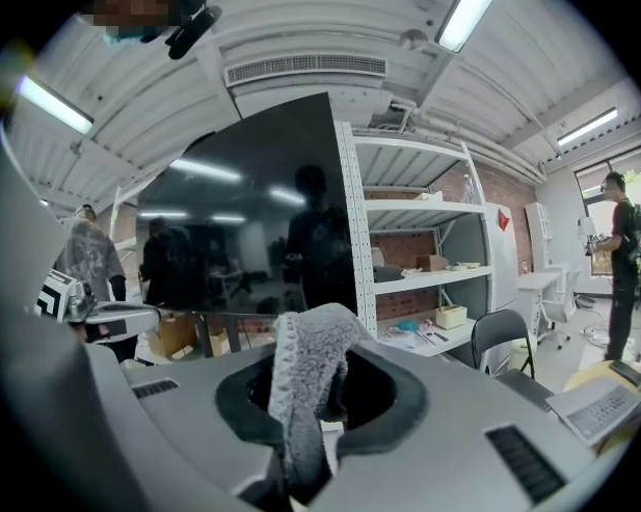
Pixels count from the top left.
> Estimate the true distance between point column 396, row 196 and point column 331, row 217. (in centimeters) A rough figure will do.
143 cm
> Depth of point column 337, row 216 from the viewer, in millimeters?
407 mm
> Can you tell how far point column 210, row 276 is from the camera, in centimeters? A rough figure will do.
49 cm
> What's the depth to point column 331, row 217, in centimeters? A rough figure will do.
41 cm
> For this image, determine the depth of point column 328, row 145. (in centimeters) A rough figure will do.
41 cm
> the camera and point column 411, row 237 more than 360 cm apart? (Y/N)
N
